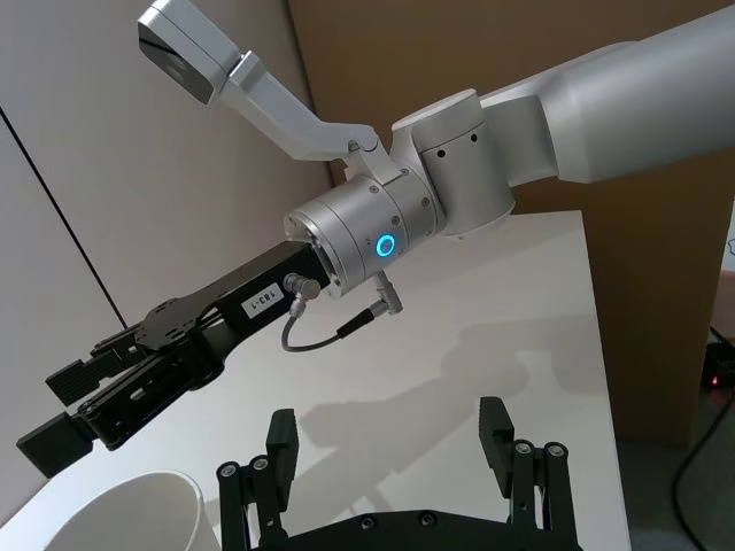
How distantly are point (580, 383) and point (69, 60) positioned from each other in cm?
60.8

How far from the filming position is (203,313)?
0.707 feet

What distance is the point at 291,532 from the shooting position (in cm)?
33.5

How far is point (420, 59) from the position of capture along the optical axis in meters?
0.765

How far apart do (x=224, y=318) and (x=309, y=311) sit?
1.338 feet

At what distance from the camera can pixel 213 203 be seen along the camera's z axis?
2.179 ft

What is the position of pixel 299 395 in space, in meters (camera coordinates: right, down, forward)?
(-0.074, 0.133, 0.475)

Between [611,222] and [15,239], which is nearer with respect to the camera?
[15,239]

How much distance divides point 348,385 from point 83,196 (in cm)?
34.9

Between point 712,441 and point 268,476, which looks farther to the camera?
point 712,441

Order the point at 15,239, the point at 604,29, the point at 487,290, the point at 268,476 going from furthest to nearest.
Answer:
the point at 604,29 > the point at 487,290 > the point at 15,239 > the point at 268,476

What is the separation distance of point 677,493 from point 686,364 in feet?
0.882

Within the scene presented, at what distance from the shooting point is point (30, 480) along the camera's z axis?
425mm

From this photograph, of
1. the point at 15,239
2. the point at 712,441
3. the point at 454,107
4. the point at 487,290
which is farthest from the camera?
the point at 712,441

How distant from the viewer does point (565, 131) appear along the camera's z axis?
0.899ft

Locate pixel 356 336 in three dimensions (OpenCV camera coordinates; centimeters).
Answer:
(-1.5, 8.3, 55.3)

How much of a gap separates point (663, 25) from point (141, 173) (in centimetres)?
73.1

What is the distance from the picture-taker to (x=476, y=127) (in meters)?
0.277

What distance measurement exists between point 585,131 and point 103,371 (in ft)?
1.016

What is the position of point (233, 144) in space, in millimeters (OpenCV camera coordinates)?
(-212, -195, 706)

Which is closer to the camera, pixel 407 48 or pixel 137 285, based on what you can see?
pixel 137 285

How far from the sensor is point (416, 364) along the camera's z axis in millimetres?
485

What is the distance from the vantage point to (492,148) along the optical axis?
28.7 cm
